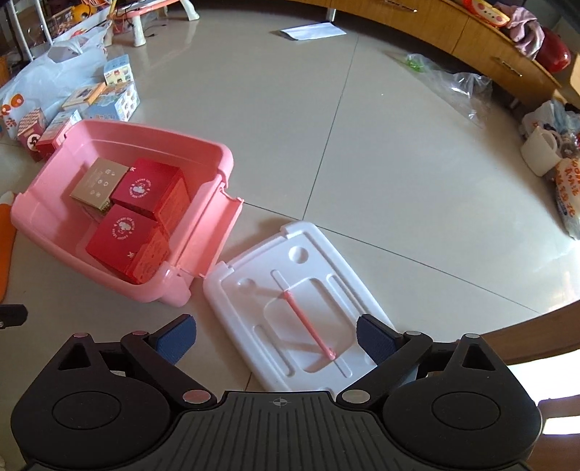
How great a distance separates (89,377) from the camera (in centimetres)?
5.6

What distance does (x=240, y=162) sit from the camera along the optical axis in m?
0.479

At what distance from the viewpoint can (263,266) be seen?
15.03 inches

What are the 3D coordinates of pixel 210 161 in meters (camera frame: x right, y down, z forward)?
(-0.078, -0.108, 0.301)

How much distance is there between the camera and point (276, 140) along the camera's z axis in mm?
509

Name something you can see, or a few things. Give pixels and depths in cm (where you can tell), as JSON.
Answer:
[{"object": "pink handle", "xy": [308, 324], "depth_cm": 34.3}, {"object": "pink plastic bin", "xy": [203, 217], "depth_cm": 26.1}, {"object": "wooden cabinet", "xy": [471, 33]}, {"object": "gold-topped box", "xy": [97, 184], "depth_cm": 30.1}, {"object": "white mug", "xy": [539, 152]}, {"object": "white lid", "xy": [301, 308], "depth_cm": 36.4}]

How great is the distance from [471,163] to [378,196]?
0.375 meters

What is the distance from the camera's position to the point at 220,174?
0.892 ft

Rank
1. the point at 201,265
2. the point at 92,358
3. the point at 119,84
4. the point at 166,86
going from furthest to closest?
1. the point at 166,86
2. the point at 119,84
3. the point at 201,265
4. the point at 92,358

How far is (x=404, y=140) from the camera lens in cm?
55.4

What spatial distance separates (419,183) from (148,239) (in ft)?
1.693

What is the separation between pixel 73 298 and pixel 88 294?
0.110ft

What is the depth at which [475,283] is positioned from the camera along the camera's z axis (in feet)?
1.379

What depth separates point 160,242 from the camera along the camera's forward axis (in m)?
0.299

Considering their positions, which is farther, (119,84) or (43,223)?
(119,84)

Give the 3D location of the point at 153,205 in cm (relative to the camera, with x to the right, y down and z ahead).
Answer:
(-14.4, -5.6, 29.3)

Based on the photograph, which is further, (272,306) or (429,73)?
(429,73)

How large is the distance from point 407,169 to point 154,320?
0.557 metres
